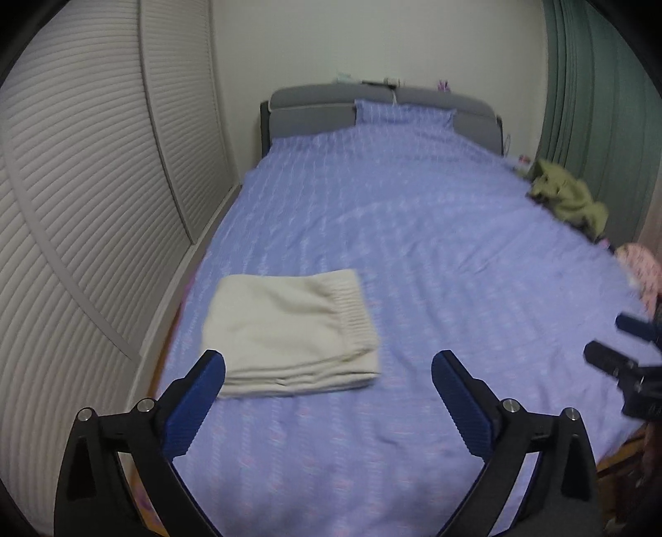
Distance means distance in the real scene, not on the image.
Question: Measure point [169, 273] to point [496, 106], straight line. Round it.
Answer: 288cm

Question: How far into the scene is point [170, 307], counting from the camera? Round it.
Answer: 116cm

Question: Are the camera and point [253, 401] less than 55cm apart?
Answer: yes

